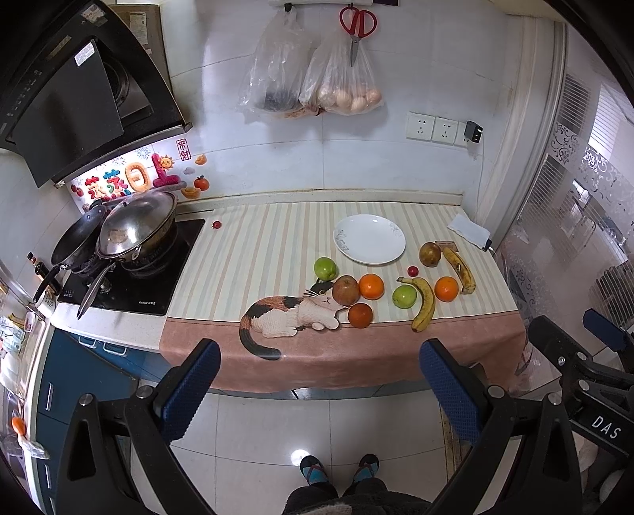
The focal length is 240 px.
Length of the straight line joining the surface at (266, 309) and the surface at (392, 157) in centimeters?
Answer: 59.9 centimetres
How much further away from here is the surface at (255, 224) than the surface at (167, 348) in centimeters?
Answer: 27.5 centimetres
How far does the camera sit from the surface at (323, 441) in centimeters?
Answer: 93.9 centimetres
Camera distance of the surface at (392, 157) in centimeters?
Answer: 69.8 centimetres
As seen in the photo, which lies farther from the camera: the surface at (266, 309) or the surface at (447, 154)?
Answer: the surface at (447, 154)
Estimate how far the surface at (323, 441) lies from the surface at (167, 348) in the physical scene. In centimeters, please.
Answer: 87.0 centimetres
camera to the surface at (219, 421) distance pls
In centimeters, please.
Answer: 99.8 centimetres
